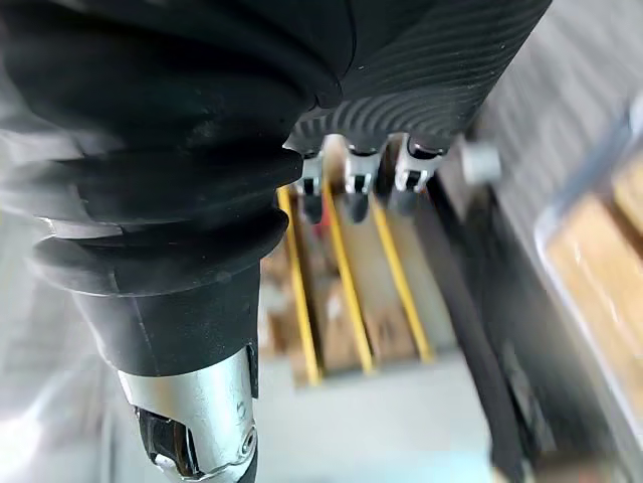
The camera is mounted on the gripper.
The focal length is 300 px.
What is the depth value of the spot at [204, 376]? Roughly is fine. That's 91 millimetres.
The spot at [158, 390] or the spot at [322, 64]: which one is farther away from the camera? Farther: the spot at [158, 390]
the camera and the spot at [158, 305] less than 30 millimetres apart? no
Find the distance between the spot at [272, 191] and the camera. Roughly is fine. Close to 77 millimetres.
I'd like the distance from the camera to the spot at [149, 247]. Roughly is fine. Looks like 63 millimetres.
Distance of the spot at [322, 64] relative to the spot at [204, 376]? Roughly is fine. roughly 88 millimetres
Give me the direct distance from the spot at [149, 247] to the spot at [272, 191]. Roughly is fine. Looks like 31 millimetres.
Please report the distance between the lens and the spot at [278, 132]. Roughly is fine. It's about 67 millimetres away.
